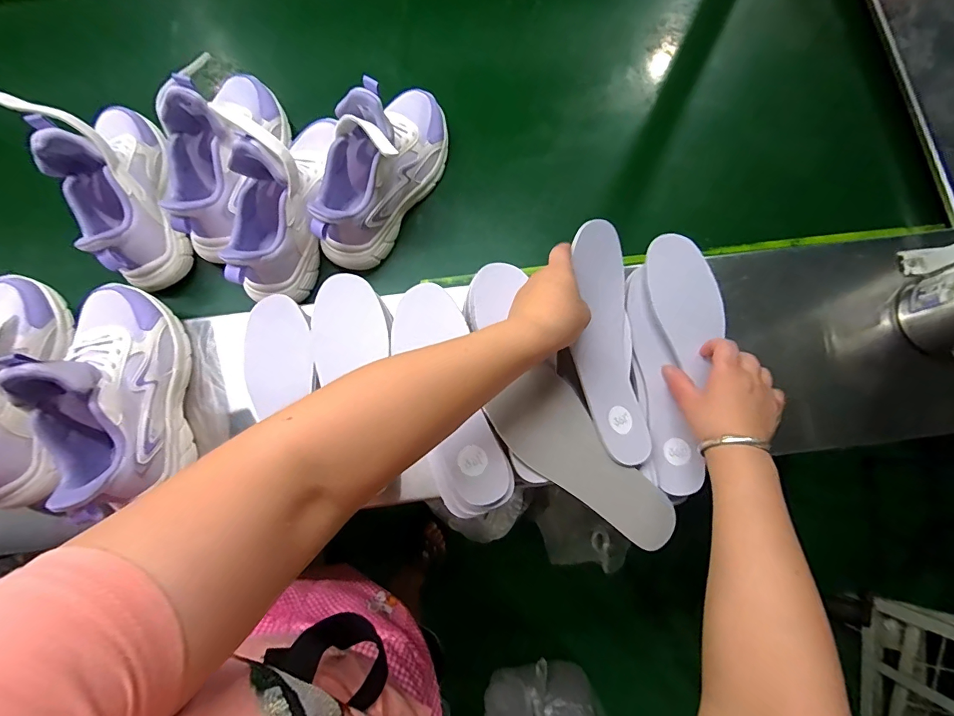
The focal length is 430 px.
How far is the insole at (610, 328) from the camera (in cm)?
41.4
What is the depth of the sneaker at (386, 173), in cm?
49.9
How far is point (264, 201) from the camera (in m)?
0.444
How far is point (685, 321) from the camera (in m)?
0.426
